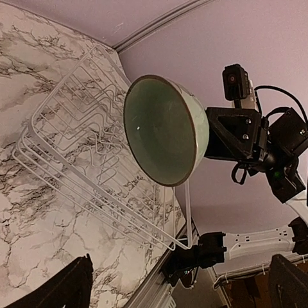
1. is point column 127, row 258 behind the bowl at column 161, row 128 depth-wise
[a] No
[b] Yes
b
2. When you look at this picture and think about how far things are from the camera, which would you say is nearer, point column 95, row 168 or point column 95, row 264?
[a] point column 95, row 264
[b] point column 95, row 168
a
3. Which is nearer to us in this shot, point column 147, row 237 or point column 26, row 86?
[a] point column 147, row 237
[b] point column 26, row 86
b
4. The bowl at column 161, row 128 is how far from point column 127, row 258?
[a] 0.22 m
[b] 0.31 m
b
5. Depth of point column 9, row 175 from the viewer?
[a] 0.28 m
[b] 0.46 m
a
6. Could you estimate how far point column 183, row 163 is from the camera?
[a] 0.13 m
[b] 0.42 m
[c] 0.23 m
[d] 0.75 m
c
